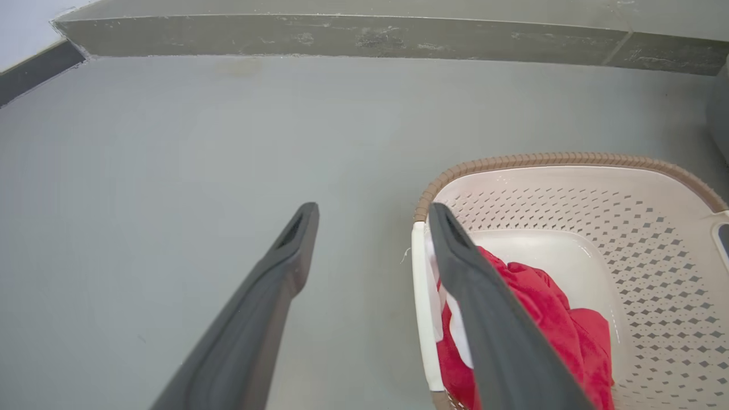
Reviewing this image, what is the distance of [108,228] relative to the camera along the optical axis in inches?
14.92

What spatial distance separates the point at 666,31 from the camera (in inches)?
17.85

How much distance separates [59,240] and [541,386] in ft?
1.848

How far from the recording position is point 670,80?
1.640 ft

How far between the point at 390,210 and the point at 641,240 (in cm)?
28.4

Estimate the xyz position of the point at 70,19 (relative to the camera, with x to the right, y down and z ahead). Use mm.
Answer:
(-529, -317, 465)

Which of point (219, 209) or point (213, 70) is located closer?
point (219, 209)

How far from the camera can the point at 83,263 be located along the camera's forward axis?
0.358 m

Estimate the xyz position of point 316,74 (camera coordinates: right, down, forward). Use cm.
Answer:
(-8.5, -21.8, 50.3)

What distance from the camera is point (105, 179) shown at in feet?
1.355

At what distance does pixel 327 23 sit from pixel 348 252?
0.383 m

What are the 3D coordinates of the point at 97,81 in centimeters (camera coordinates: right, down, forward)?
(-50.3, -21.5, 50.3)

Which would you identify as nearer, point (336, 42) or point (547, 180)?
point (547, 180)

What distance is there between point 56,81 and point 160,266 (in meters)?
0.482

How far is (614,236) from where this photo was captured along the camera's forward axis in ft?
1.041

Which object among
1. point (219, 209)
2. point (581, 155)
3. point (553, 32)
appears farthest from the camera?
point (553, 32)

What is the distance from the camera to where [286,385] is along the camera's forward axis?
0.300 metres

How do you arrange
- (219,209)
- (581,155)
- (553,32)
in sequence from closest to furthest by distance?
(581,155)
(219,209)
(553,32)

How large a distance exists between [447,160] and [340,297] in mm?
249

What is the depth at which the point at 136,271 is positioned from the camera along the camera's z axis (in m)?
0.354

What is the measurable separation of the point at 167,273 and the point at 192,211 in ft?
0.284

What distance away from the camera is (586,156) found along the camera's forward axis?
253 millimetres
